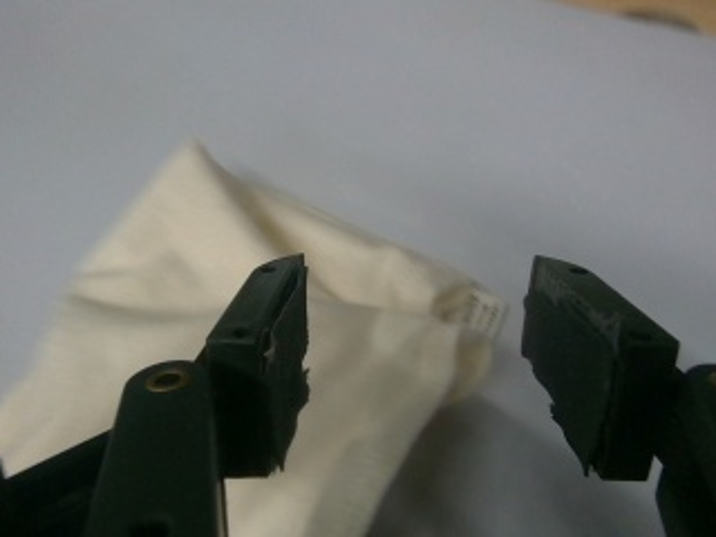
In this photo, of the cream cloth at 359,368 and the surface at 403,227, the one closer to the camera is the cream cloth at 359,368.
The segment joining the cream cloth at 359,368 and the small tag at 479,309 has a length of 1.6 inches.
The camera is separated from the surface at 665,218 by 6.0 inches.
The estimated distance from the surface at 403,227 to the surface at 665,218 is 3.3 inches.
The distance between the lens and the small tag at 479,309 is 5.9 inches.
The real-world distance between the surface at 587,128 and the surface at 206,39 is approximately 7.6 inches.
